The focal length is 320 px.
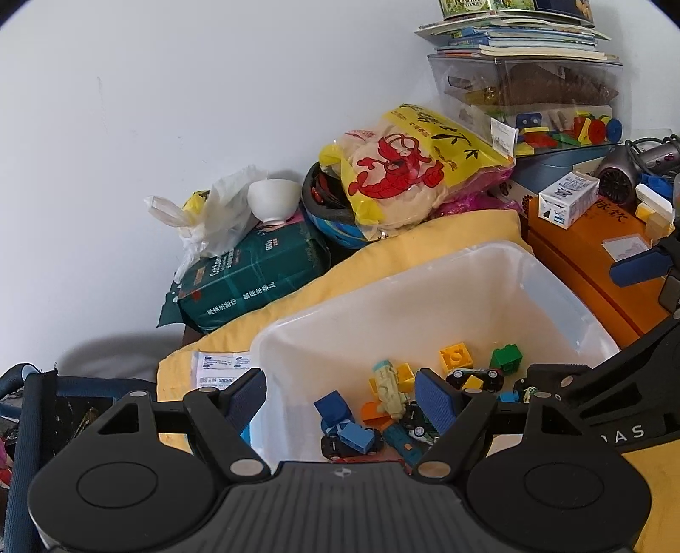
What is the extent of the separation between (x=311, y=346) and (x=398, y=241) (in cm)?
22.5

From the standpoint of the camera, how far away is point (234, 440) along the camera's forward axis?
70 millimetres

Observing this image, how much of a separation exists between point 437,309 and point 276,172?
441 mm

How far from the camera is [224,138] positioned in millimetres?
517

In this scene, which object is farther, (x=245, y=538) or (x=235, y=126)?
(x=235, y=126)

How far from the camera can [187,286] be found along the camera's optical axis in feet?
1.71

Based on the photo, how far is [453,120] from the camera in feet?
1.62

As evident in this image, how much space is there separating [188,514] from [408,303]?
0.28m

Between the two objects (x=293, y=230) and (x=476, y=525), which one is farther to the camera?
(x=293, y=230)

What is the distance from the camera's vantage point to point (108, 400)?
632 millimetres

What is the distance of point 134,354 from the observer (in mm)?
796

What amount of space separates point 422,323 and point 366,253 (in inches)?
7.11

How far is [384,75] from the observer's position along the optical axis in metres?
0.49

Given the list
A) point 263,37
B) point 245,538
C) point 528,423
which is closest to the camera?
point 245,538

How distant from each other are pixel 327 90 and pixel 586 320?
556mm

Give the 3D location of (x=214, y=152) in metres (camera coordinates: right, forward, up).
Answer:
(-0.240, 0.531, 0.288)

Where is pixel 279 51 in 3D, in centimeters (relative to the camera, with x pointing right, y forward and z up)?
(-10.8, 43.1, 45.0)

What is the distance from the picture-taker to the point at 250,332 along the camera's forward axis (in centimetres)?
46.0

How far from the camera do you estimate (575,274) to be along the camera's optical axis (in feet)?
1.12

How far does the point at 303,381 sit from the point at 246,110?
489 mm

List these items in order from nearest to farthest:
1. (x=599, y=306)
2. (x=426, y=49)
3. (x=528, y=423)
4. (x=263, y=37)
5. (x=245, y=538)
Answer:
(x=245, y=538)
(x=528, y=423)
(x=599, y=306)
(x=263, y=37)
(x=426, y=49)

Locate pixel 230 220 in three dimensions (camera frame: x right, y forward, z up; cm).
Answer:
(-19.2, 52.7, 14.4)

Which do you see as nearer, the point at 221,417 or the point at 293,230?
the point at 221,417
